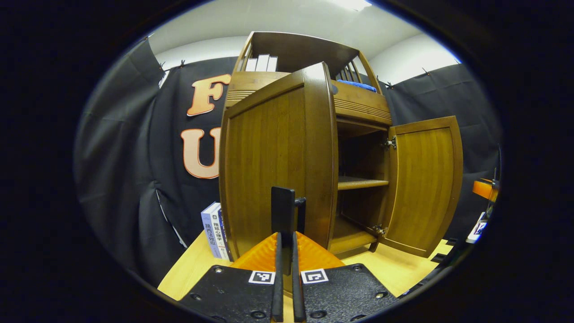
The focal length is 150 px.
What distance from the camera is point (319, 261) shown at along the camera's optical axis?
0.074 m

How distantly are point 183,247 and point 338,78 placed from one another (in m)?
1.713

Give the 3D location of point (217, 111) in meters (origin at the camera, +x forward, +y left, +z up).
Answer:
(0.689, 0.386, 0.339)

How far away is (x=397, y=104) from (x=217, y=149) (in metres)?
1.450

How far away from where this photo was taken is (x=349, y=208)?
0.696 metres

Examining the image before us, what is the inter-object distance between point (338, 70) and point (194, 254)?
1.378 metres

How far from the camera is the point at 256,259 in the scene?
0.079 m

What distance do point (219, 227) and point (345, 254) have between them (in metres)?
0.539

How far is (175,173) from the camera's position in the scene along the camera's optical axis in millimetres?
687

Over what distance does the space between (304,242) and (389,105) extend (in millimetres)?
1335

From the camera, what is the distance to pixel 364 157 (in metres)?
0.571

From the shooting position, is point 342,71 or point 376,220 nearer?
point 376,220

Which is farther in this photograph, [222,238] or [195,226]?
[195,226]

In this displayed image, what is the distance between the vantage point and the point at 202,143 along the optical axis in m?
0.689

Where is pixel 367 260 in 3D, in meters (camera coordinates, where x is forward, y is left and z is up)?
(0.383, -0.335, -0.448)

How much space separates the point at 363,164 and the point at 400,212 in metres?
0.302

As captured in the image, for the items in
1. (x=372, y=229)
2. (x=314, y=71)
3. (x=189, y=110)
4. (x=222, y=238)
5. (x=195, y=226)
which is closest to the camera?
(x=314, y=71)

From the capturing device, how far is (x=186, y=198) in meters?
0.717

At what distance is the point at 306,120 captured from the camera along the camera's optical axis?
15.6cm

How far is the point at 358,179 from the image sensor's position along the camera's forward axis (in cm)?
53.9

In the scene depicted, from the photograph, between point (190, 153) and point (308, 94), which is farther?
point (190, 153)

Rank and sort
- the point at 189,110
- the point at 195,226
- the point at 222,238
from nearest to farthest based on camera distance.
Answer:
the point at 222,238 < the point at 189,110 < the point at 195,226

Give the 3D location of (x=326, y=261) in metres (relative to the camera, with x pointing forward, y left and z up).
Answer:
(0.074, -0.027, -0.075)
